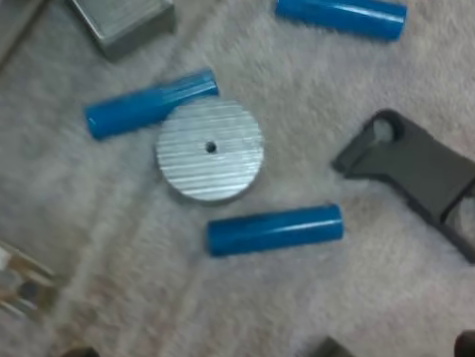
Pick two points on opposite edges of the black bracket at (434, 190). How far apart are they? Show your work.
Physical size: about 3.5 cm
Edges: (419, 214), (459, 154)
Size in the image = sqrt((459 - 419)^2 + (214 - 154)^2) = 72 px
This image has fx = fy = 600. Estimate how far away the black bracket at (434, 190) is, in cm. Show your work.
Distance from the camera = focal length * physical size / size in the image = 600 * 3.5 / 72 = 29.2 cm
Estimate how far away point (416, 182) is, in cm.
29.6
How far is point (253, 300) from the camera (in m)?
0.299
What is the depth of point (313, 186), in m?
0.307
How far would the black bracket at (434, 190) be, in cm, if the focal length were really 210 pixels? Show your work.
Distance from the camera = focal length * physical size / size in the image = 210 * 3.5 / 72 = 10.2 cm
